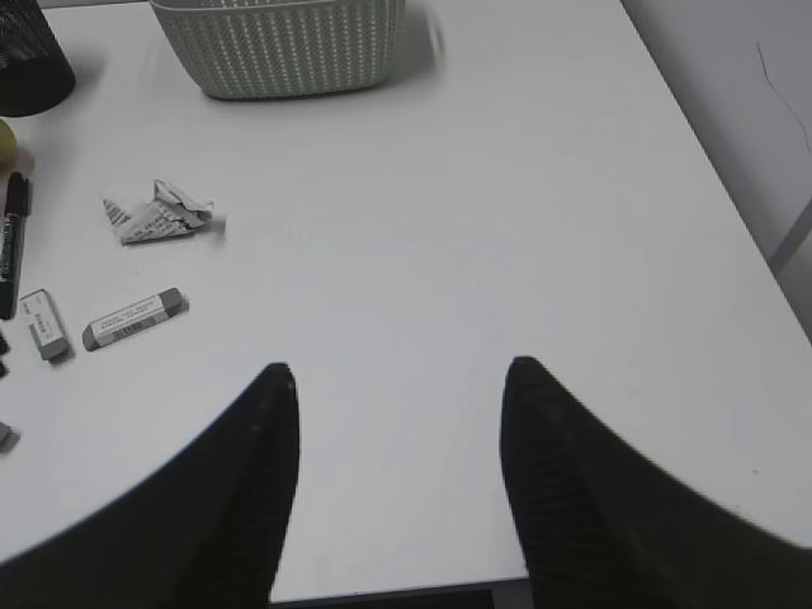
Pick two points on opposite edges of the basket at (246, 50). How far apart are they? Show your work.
Real size ≈ 17.5 cm
Opposite edges: (174, 49), (395, 49)
Size in pixels = 395 - 174 = 221 px
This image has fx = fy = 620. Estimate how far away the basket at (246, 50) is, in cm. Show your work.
Distance from the camera = focal length * real size / size in pixels = 620 * 17.5 / 221 = 49.1 cm
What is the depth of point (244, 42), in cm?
48.5
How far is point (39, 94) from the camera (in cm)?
52.6
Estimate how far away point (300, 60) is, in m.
0.502
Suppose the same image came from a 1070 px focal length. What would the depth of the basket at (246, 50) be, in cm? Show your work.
Distance from the camera = focal length * real size / size in pixels = 1070 * 17.5 / 221 = 84.7 cm
